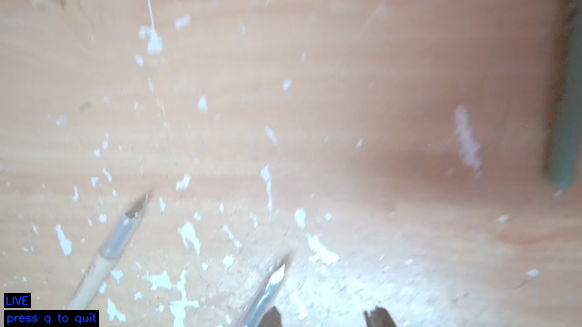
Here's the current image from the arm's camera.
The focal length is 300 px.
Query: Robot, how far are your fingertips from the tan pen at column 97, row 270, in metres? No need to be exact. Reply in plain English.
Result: The tan pen at column 97, row 270 lies roughly 0.17 m from the fingertips.
